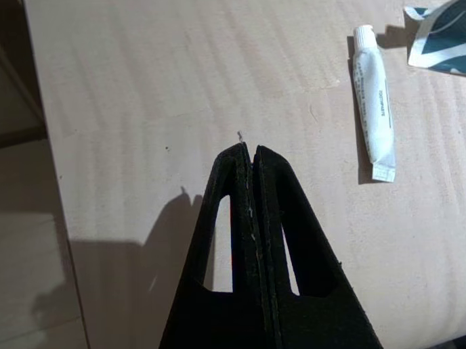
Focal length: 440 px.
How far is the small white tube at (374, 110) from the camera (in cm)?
21.0
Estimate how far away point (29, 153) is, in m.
0.95
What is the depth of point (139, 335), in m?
0.17
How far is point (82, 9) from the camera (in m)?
0.20
